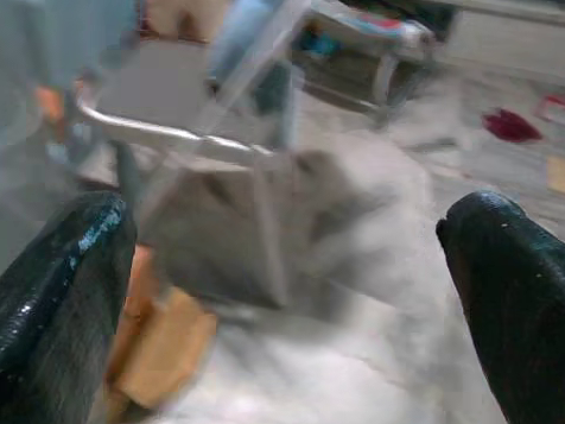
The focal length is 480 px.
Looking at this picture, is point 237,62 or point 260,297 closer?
point 237,62

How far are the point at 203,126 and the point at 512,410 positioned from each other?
777 mm

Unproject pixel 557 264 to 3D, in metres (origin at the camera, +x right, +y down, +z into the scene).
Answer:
(0.041, 0.008, 0.075)

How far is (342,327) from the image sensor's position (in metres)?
1.03

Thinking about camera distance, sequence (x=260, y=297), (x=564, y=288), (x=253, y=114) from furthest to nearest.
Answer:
(x=260, y=297) > (x=253, y=114) > (x=564, y=288)

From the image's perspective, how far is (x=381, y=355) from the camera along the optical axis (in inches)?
38.97

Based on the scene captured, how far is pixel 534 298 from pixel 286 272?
1.05 metres

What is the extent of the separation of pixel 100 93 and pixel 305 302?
0.60 metres

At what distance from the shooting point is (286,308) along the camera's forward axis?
1044 millimetres

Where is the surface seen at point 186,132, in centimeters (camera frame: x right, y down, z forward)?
(-16.2, -13.4, 80.2)

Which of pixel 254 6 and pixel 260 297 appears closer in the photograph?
pixel 254 6

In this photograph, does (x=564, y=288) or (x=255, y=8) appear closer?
(x=564, y=288)

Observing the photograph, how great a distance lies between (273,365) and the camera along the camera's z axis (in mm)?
942

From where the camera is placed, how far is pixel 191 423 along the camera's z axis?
849mm

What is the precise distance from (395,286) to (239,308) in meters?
0.37

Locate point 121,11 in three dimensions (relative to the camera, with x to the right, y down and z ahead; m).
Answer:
(-0.308, -0.384, 0.892)

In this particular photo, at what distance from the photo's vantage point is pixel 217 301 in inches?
40.74

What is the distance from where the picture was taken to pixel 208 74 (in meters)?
0.90

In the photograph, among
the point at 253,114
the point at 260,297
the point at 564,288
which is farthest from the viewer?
the point at 260,297

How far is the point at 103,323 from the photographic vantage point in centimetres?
8.2

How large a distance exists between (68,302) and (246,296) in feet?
3.29

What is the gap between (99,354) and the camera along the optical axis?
0.267 ft

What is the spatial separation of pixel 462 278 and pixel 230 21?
83.3 centimetres
